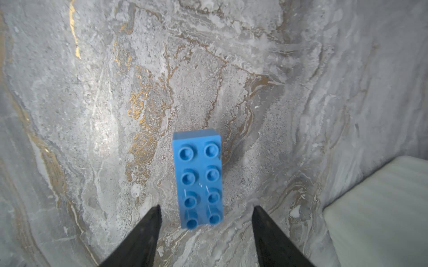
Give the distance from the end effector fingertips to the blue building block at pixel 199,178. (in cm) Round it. 2
